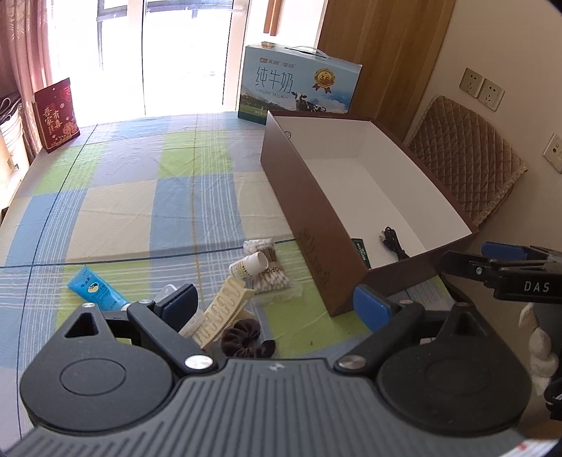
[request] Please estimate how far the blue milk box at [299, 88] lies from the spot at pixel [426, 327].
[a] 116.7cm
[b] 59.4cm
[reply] [b] 59.4cm
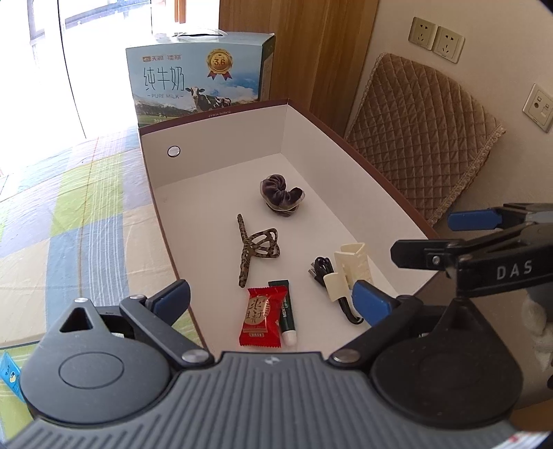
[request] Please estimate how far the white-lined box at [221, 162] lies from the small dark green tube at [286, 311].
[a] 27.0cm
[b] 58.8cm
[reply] [a] 27.0cm
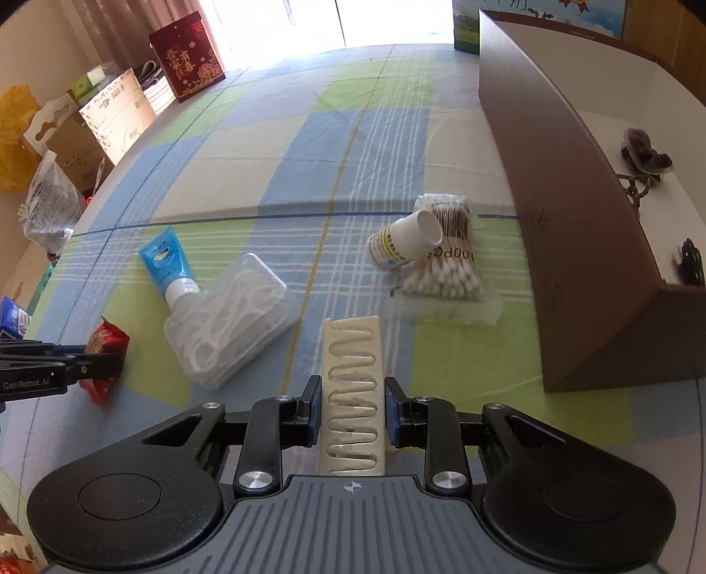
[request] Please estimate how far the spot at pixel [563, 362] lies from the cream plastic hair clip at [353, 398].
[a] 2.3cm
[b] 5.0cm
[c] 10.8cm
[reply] [c] 10.8cm
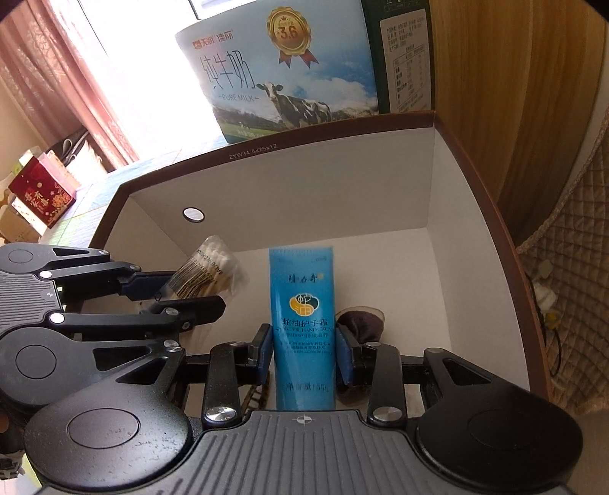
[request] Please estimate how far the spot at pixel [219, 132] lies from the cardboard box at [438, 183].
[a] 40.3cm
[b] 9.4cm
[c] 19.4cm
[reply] [a] 40.3cm
